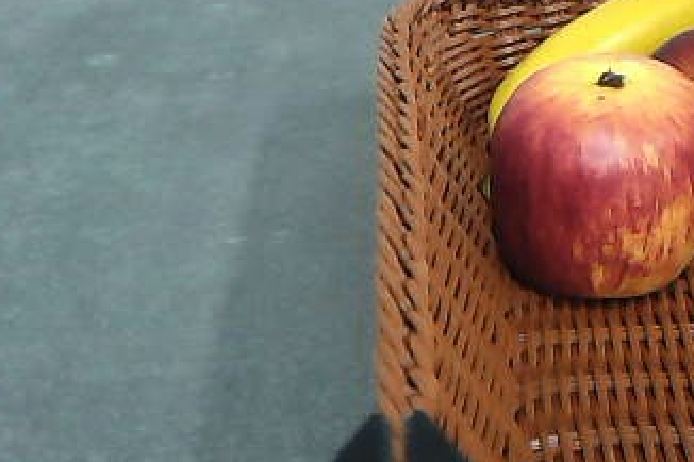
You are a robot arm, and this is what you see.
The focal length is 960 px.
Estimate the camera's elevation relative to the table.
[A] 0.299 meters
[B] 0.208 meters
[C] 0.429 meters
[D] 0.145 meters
B
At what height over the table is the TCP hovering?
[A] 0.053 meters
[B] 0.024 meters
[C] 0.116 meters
C
